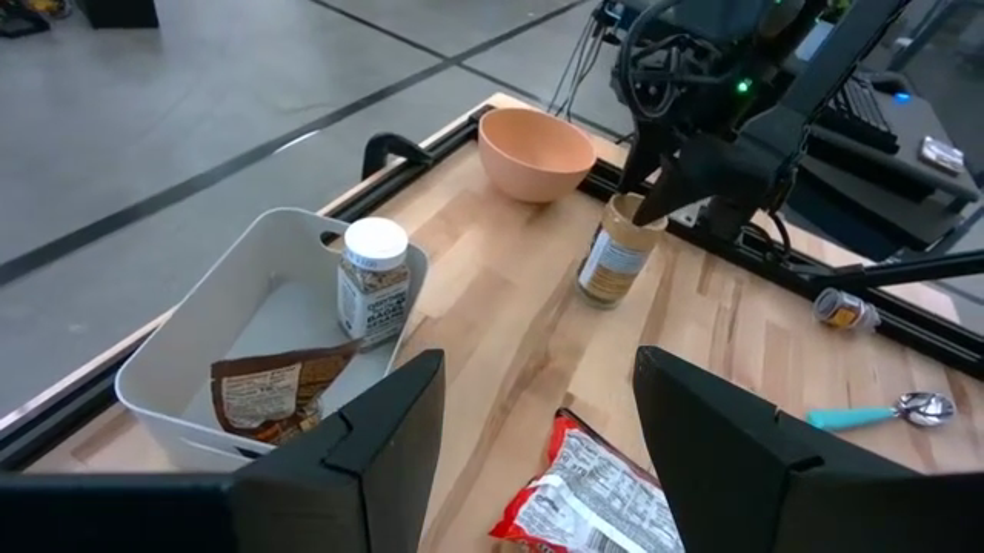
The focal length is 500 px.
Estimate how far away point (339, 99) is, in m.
2.453
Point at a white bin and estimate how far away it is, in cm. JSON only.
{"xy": [202, 346], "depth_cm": 34.8}
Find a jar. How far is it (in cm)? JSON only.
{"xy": [614, 266], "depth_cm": 48.7}
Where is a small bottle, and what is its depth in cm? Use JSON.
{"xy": [377, 277], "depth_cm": 36.0}
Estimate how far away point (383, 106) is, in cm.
250.0
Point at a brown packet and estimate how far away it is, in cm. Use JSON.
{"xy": [265, 394], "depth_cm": 27.9}
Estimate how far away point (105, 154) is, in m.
1.810
